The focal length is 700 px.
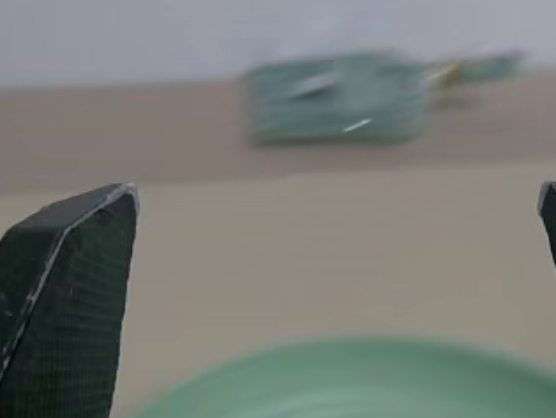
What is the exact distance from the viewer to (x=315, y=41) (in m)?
0.60

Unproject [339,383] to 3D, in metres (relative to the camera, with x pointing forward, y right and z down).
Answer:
(0.240, 0.021, 0.059)

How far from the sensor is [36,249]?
0.07 m

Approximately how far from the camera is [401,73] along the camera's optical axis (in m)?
0.55

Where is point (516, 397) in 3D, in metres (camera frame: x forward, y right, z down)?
(0.239, 0.080, 0.063)

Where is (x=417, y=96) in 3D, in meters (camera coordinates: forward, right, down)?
(0.518, 0.104, -0.085)

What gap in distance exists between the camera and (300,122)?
0.48 meters

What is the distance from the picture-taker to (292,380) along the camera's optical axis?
0.24m

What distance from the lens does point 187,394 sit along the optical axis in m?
0.22

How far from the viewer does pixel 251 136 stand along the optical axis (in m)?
0.47

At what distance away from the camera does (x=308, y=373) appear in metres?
0.24

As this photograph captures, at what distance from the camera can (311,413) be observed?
230 mm
